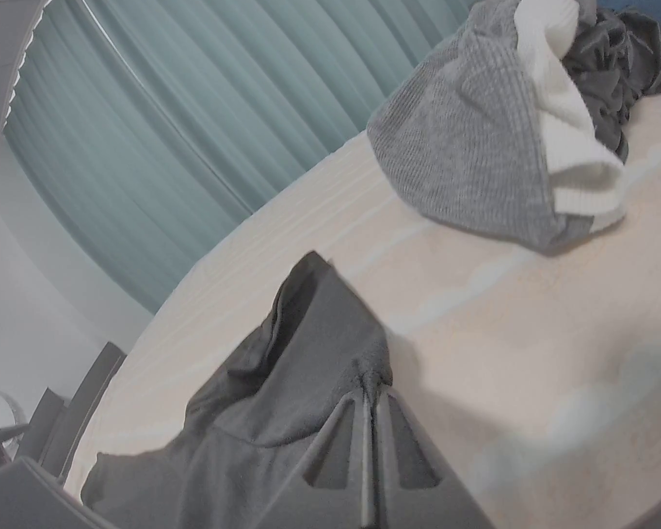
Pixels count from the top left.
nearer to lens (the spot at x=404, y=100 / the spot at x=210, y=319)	spot at x=404, y=100
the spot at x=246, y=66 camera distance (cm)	105
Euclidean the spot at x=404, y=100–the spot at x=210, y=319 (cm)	39
